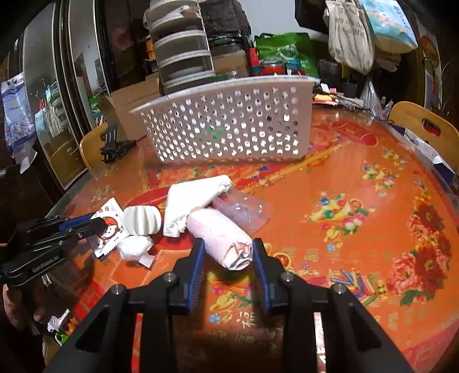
Width across the pink roll, please. A rough figure will do. Tell me briefly.
Somewhere near 30 millimeters.
Would you say the pink roll or the white cloth @ (187,196) is farther from the camera? Tell me briefly.
The white cloth, I'd say.
Report the depth value at the perforated basket. A rough figure will do. Tell me briefly.
About 209 millimeters.
What is the true 3D distance from the perforated basket @ (258,117) to the pink roll @ (228,244)? A rough figure will do. Tell me briefly.
About 169 millimeters apart.
